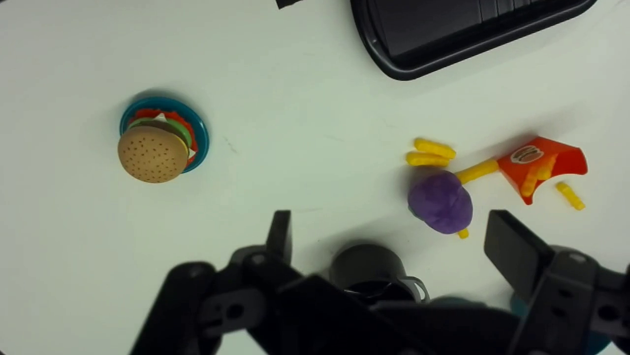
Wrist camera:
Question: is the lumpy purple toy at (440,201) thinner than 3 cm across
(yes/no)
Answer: No

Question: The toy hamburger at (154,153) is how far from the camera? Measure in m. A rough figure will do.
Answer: 0.37 m

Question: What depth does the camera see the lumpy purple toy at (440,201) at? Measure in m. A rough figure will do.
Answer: 0.43 m

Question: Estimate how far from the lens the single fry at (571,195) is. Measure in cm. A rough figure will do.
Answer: 50 cm

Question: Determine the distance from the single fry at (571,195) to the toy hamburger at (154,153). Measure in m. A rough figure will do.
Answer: 0.53 m

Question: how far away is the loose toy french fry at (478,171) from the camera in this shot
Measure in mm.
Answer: 467 mm

